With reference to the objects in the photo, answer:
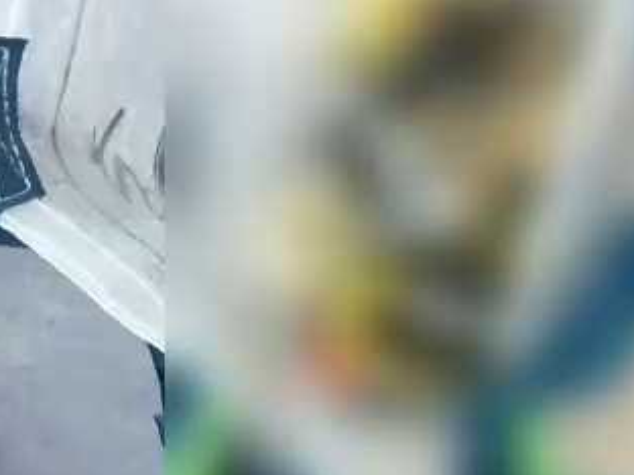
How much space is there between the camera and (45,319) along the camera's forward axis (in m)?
1.54

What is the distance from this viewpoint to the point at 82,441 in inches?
61.74

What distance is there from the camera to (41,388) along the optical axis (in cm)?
157.5

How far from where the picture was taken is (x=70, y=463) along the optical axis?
159.0cm

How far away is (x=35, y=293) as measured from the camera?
1538 millimetres
